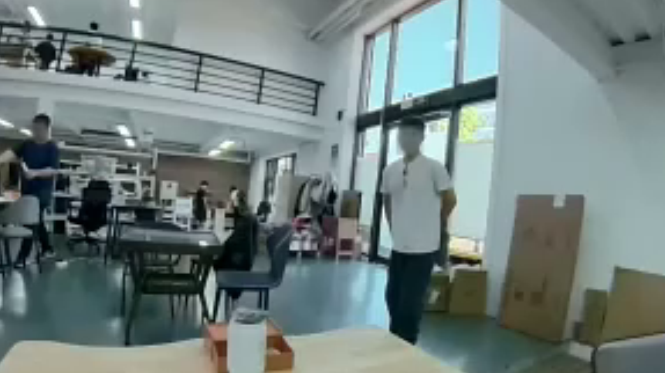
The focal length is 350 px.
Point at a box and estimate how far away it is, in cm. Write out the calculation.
Location: (547, 223)
Endpoints: (507, 258), (576, 270)
Size in pixels = sqrt((576 - 507)^2 + (270 - 258)^2) = 70 px
Physical size: about 60.6 cm
Depth = focal length * physical size / size in pixels = 350 * 60.6 / 70 = 303.0 cm
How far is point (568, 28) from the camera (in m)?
2.052
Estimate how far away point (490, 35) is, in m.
3.980
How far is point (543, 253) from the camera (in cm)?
283.8
